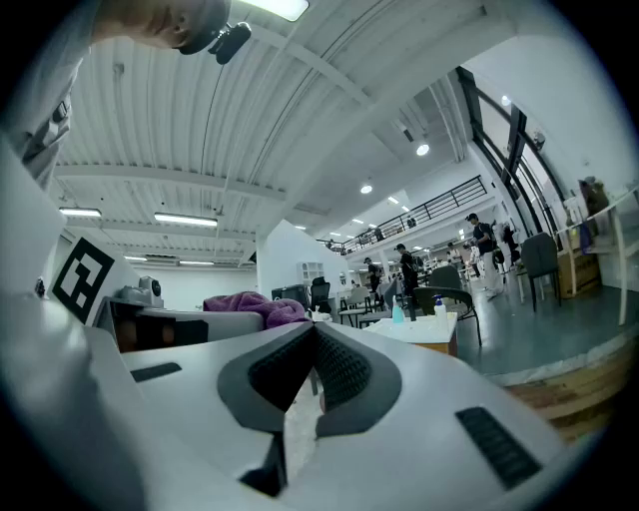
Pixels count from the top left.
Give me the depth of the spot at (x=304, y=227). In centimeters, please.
around 609.8 cm
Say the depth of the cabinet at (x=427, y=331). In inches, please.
around 25.5 in
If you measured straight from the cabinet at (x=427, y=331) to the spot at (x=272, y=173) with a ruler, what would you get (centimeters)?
around 256.3 cm
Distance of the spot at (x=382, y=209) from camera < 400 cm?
no
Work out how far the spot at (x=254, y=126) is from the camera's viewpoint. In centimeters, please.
around 138.1 cm
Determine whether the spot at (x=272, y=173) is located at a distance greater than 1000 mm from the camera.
yes
